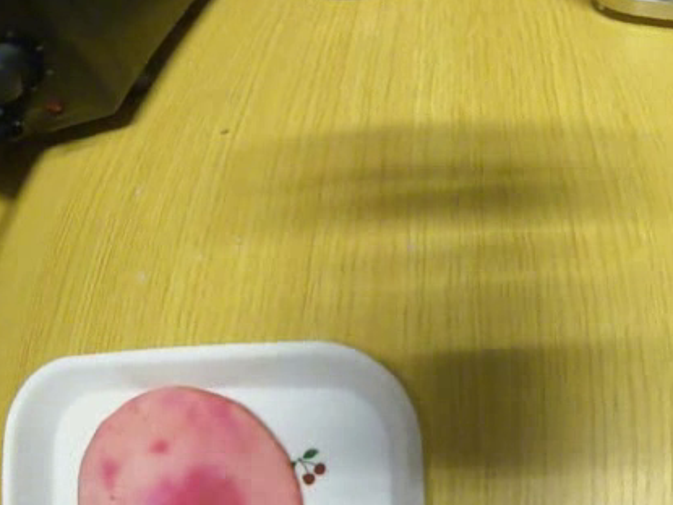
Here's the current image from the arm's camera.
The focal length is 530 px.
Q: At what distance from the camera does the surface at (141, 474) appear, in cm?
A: 16.0
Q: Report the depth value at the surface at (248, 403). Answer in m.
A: 0.168
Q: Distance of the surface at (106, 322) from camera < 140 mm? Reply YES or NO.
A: NO
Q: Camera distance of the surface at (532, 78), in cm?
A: 21.8
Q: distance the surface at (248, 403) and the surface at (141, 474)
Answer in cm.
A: 4.9
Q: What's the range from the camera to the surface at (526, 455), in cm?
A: 13.7
